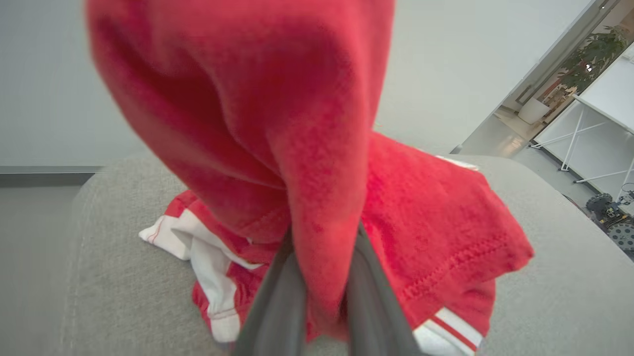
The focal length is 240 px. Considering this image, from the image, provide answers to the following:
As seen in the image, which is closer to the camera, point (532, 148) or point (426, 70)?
point (426, 70)

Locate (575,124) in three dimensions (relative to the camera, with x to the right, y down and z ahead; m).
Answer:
(3.035, -0.617, 2.716)

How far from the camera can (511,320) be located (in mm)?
226

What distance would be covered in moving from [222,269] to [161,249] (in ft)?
0.231

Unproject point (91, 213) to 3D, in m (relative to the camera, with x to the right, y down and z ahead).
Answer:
(-0.182, 0.029, 0.191)

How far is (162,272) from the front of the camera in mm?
161

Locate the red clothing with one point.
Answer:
(238, 123)

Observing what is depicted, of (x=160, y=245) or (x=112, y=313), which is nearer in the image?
(x=112, y=313)

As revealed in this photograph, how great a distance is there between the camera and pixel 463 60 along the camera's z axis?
693 mm

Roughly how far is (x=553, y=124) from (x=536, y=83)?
119.4 cm

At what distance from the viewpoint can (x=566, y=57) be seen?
3.142 m

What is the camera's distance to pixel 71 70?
365mm

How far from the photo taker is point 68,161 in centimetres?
46.6

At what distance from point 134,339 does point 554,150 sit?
4.130 meters

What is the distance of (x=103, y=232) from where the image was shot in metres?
0.177

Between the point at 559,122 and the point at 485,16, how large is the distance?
3.337 m

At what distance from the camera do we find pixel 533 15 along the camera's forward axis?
667mm

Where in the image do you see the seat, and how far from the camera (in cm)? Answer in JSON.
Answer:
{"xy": [109, 277], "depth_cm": 15.6}
